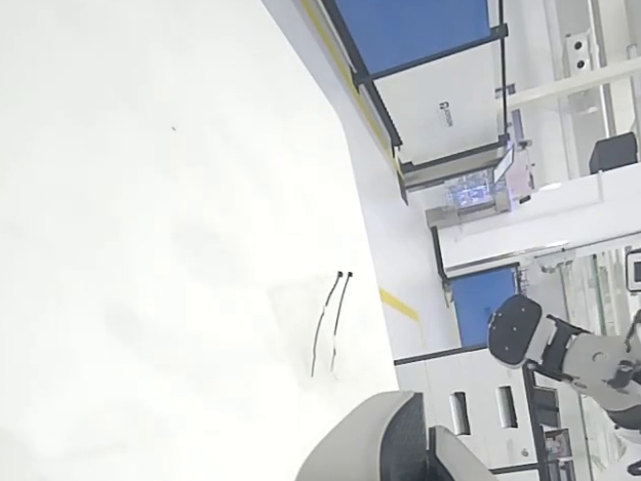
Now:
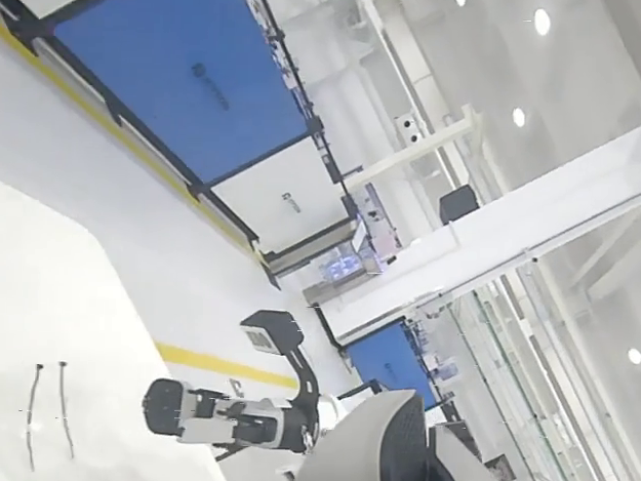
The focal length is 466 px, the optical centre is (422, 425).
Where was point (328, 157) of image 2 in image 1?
[502, 70]
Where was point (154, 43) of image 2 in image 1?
out of view
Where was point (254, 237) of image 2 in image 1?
[398, 142]
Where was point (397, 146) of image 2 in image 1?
[560, 70]
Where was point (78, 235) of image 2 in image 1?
[336, 124]
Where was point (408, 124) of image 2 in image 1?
[579, 46]
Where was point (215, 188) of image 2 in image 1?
[379, 81]
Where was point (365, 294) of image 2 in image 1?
[487, 230]
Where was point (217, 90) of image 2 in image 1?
out of view
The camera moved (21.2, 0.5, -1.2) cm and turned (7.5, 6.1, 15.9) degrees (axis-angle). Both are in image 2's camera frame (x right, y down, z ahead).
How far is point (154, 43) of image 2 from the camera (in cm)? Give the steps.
In image 1: out of view, so can't triangulate
Depth by eye ≈ 192.0 cm
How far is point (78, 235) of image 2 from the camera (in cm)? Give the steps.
In image 1: (336, 124)
Lens distortion: small
Corrected for the turn = (336, 124) rotated by (-7.5, -6.1, -15.9) degrees = (223, 235)
Parallax in x = 223 - 78 = 145 px
Pixels from centre = 223 - 422 = -199 px
Depth = (focal length * move right - pixels from centre * move ahead) / parallax = (466 * 21.2 - (-199) * (-1.2)) / 145 = (9879.2 - 238.8) / 145 = 9640.4 / 145 = 66.5 cm
